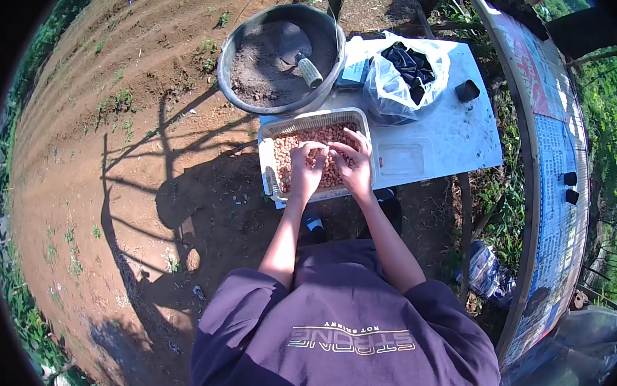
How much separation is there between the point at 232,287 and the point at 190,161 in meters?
1.088

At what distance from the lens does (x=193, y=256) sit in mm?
1169

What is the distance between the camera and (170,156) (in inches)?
44.61

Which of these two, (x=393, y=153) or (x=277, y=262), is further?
(x=393, y=153)

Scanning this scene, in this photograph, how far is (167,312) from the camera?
1.222m

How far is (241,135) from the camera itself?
3.924 feet

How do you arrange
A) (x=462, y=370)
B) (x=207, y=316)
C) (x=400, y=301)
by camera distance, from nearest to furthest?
(x=462, y=370) → (x=207, y=316) → (x=400, y=301)

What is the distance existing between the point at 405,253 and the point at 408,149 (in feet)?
1.094

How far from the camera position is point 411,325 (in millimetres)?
226

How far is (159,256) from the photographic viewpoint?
119.5 cm

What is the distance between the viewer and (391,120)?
504 millimetres

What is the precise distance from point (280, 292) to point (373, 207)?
249 millimetres

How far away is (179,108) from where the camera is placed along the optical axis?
4.105 ft

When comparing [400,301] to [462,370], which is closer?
[462,370]

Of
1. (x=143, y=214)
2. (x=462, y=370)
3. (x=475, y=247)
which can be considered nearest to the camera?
(x=462, y=370)

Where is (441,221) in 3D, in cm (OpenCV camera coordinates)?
(84.3, 17.4, 119.4)

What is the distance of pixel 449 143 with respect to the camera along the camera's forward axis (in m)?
0.568

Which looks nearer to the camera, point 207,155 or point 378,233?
point 378,233

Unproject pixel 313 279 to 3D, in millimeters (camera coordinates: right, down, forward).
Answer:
(7, 152, 364)

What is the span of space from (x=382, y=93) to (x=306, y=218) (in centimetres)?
94.6

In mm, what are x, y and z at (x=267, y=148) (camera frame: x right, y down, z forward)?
(-113, -122, 582)

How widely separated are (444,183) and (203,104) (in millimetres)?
1665

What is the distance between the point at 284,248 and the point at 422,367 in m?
0.324
